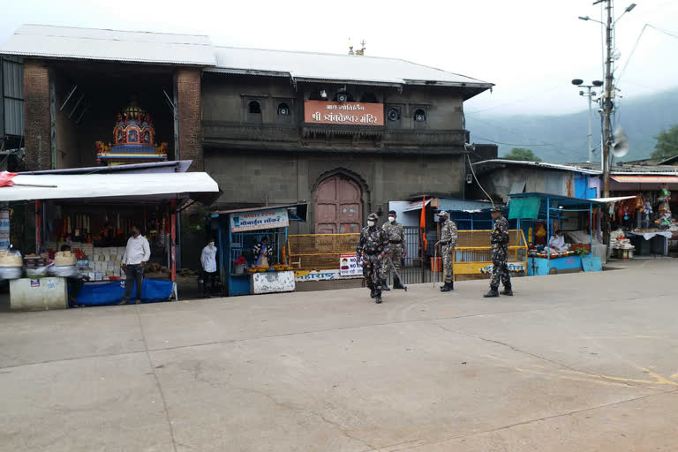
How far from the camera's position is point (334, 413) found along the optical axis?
462cm

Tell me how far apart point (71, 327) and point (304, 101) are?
48.7 feet

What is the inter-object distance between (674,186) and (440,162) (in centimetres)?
1022

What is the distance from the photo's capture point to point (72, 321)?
360 inches

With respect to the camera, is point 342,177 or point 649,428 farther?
point 342,177

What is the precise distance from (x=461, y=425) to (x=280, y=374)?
2.25 meters

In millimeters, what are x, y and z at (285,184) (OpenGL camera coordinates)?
(-2288, 1796, -21844)

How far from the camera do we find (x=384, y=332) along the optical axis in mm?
7902

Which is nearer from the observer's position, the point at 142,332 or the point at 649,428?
the point at 649,428

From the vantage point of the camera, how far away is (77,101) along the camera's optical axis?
2088cm

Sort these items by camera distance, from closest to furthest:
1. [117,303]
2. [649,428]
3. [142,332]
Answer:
[649,428]
[142,332]
[117,303]

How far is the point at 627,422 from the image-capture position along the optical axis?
4.31m

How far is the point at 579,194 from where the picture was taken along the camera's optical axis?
72.8 ft

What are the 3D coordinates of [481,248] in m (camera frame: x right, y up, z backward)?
(4.80, -0.76, -17.19)

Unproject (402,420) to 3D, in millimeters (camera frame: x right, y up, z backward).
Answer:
(548, -1691, -4430)

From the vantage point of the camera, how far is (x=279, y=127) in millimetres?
21500

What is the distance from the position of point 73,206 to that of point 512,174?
59.6 feet

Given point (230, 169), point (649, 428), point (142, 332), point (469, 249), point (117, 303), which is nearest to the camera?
point (649, 428)

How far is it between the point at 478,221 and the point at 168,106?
14.5 metres

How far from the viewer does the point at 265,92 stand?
840 inches

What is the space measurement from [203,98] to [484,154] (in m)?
13.9

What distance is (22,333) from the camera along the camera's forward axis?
820cm
